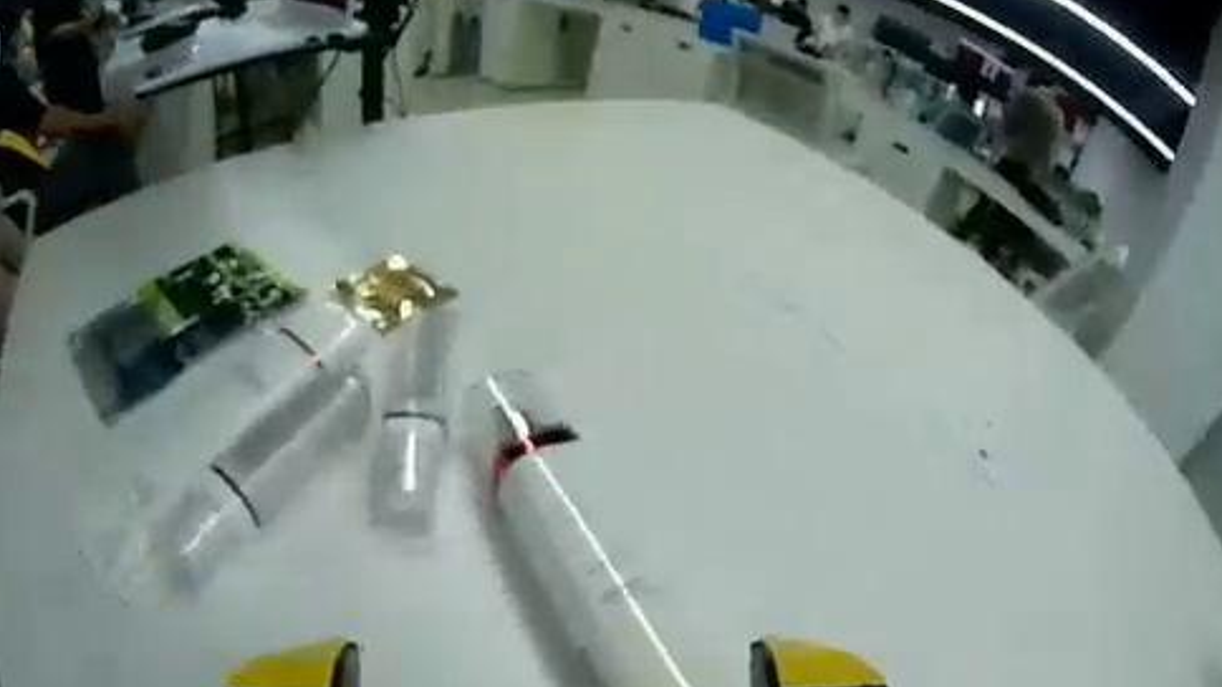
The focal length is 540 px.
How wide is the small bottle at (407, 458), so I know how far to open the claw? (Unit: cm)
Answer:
approx. 2.8 centimeters
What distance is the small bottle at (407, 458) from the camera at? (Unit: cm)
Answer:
approx. 22.3 centimeters
